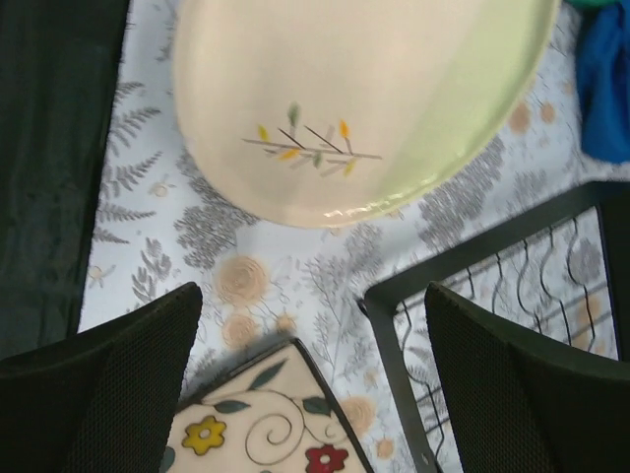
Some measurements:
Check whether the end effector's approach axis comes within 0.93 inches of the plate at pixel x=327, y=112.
yes
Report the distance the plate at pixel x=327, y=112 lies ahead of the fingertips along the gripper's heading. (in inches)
approx. 5 inches
